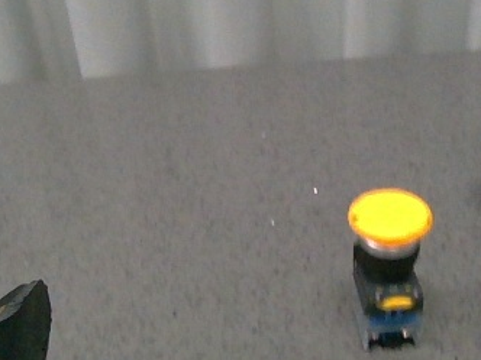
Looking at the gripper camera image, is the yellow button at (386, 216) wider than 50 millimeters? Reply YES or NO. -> NO
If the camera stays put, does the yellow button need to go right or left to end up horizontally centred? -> left
